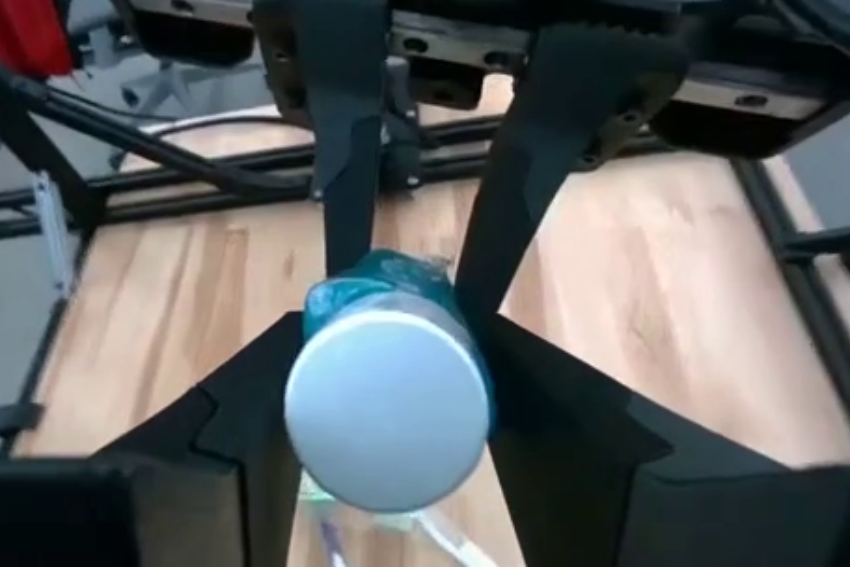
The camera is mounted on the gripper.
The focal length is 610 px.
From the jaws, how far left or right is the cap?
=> Left 0.2 in.
